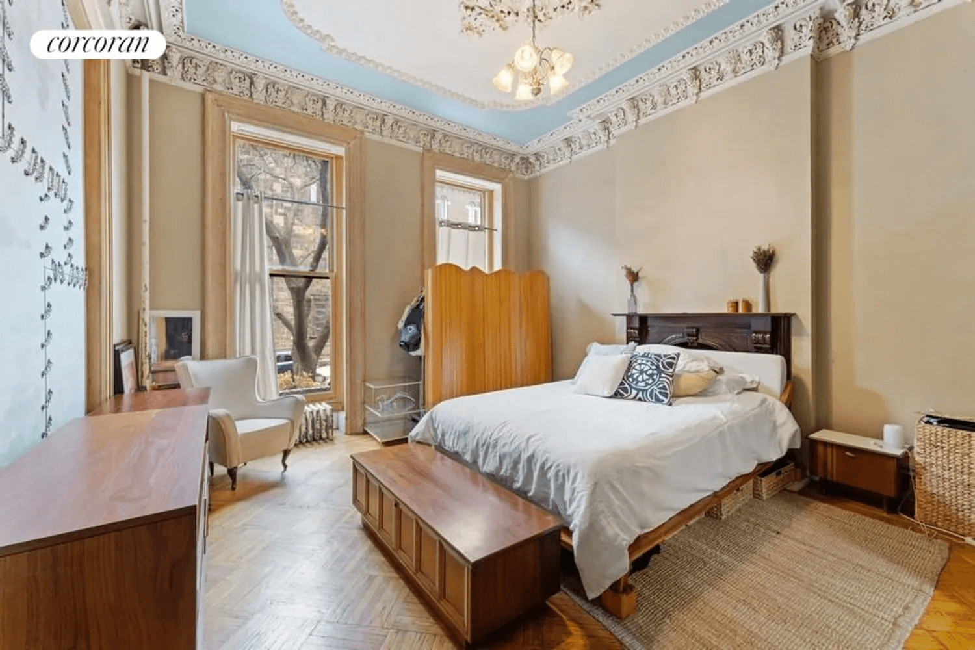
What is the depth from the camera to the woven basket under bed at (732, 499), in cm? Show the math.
Edges: (707, 516), (753, 481)
Actual size across the line of sight ≈ 37.5 cm
Size in the image = √((753 − 707)² + (516 − 481)²) = 58 px
Focal length ≈ 400 px
Depth = focal length × actual size ÷ size in the image = 400 × 37.5 ÷ 58 = 258.6 cm
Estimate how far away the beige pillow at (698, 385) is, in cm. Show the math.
Edges: (673, 379), (717, 376)
Actual size across the line of sight ≈ 31.2 cm
Size in the image = √((717 − 673)² + (379 − 376)²) = 44 px
Depth = focal length × actual size ÷ size in the image = 400 × 31.2 ÷ 44 = 283.6 cm
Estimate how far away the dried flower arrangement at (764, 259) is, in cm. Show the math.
Edges: (763, 245), (763, 273)
Actual size across the line of sight ≈ 21.9 cm
Size in the image = 273 − 245 = 28 px
Depth = focal length × actual size ÷ size in the image = 400 × 21.9 ÷ 28 = 312.9 cm
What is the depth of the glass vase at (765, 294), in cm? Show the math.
Edges: (765, 272), (765, 312)
Actual size across the line of sight ≈ 31.6 cm
Size in the image = 312 − 272 = 40 px
Depth = focal length × actual size ÷ size in the image = 400 × 31.6 ÷ 40 = 316.0 cm
